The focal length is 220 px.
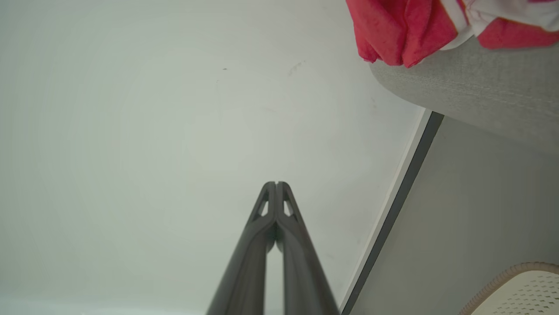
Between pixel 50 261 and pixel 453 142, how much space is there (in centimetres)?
140.1

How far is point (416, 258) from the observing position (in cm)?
64.8

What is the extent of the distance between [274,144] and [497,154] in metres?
0.524

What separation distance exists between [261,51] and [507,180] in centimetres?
60.9

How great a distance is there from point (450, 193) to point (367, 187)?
219mm

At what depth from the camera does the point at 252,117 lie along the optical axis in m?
0.563

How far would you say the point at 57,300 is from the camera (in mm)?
843

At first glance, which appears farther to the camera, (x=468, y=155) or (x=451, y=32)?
(x=468, y=155)

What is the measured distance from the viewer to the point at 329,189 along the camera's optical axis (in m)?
0.685

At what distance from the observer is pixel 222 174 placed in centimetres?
63.4

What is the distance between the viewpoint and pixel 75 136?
0.545 meters

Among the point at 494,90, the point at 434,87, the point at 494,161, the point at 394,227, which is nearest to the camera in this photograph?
the point at 494,90

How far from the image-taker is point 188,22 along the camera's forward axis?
0.457 metres

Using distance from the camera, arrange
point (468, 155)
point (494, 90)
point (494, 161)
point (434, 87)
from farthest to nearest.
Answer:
point (468, 155)
point (494, 161)
point (434, 87)
point (494, 90)

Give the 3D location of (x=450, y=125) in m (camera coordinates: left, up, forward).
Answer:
(-0.477, 0.131, 0.574)

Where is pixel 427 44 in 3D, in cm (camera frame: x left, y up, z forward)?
(-12.7, 10.9, 17.5)

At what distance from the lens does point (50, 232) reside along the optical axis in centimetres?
68.1

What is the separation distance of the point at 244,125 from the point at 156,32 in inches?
11.01

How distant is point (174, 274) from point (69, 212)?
0.413 metres

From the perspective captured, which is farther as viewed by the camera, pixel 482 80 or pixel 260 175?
pixel 260 175

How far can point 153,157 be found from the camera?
1.947 feet

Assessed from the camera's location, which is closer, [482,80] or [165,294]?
[482,80]

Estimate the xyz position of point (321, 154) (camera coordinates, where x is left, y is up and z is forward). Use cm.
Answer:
(-12.5, 5.6, 62.6)
